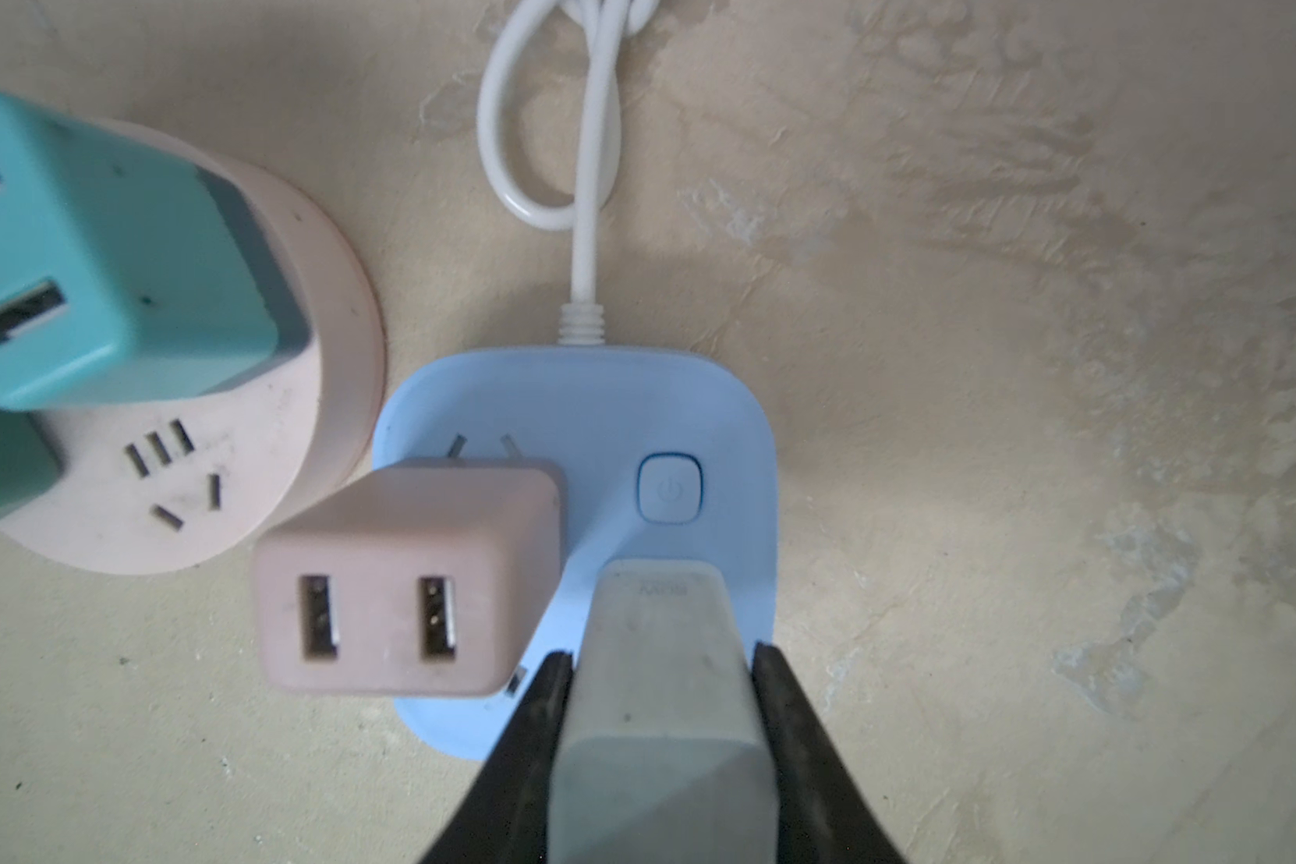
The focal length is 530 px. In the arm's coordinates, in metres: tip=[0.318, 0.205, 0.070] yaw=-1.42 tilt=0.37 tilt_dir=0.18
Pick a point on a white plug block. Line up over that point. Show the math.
White plug block: at (665, 777)
Going straight down, the gripper lands at: (654, 691)
Offset right in the image ≈ 0.002 m
Offset up in the image ≈ 0.008 m (measured parallel to the ground, though from here the point appears below the landing spot)
Image right, in the arm's axes = (cos(yaw), sin(yaw)) = (cos(-1.42), sin(-1.42)) = (0.150, -0.989)
Image up, in the arm's axes = (-sin(yaw), cos(yaw)) = (0.989, 0.150)
Move = offset right × image right + offset up × image up = 0.002 × (0.150, -0.989) + 0.008 × (0.989, 0.150) = (0.008, -0.001) m
New position = tip + move = (0.318, 0.205) + (0.008, -0.001) = (0.326, 0.204) m
Distance to move = √(0.008² + (-0.001)²) = 0.008 m
Lined up to begin with (within 0.02 m)? 0.008 < 0.02, so yes
